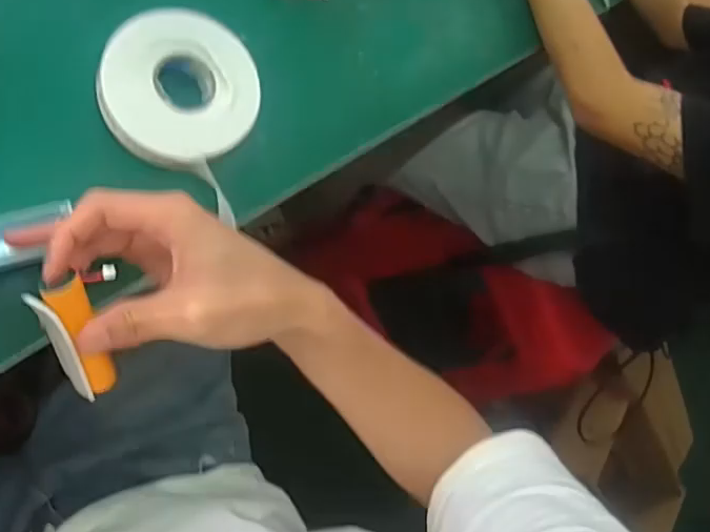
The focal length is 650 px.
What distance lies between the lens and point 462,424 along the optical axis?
18.26 inches

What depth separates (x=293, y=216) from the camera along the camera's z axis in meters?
1.209

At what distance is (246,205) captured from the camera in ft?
1.431

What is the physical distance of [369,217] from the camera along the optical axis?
118.4 cm

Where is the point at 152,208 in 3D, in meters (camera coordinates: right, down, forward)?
(-0.099, -0.029, 0.309)

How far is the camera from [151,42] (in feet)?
1.282

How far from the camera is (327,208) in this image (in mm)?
1185

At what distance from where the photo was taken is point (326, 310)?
36.4 centimetres

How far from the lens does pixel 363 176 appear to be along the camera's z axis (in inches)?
43.94

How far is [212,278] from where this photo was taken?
0.317m

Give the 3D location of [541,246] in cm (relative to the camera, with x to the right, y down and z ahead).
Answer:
(25.4, -2.9, 84.7)

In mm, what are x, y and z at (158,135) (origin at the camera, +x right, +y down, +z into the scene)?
(-120, -83, 390)

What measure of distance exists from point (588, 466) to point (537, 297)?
0.351m
